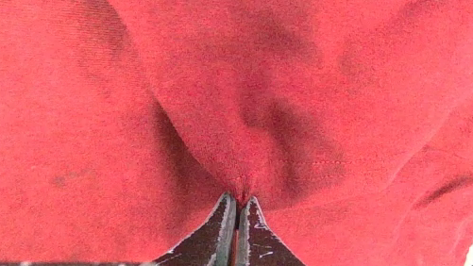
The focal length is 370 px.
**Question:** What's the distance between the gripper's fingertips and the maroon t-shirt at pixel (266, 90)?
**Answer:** Around 4.7 cm

